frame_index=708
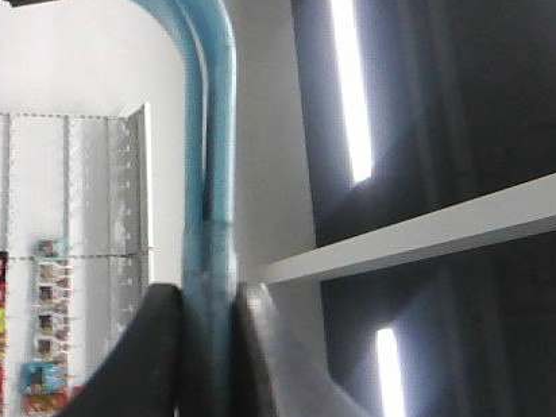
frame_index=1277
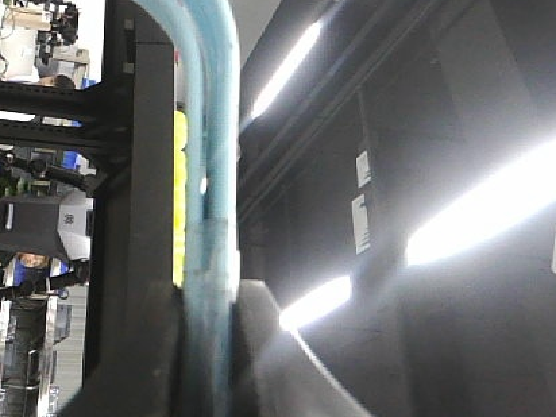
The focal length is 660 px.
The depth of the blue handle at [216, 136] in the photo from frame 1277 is 11.8 centimetres.
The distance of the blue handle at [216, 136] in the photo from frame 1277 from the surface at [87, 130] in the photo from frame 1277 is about 188.3 centimetres.
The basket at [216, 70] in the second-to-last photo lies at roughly 11.7 centimetres from the camera.
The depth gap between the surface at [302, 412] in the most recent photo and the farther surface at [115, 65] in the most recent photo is 192.2 centimetres.
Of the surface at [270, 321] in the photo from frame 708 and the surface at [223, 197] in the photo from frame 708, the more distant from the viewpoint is the surface at [223, 197] in the photo from frame 708.
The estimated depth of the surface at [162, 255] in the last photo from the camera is 149.8 centimetres.
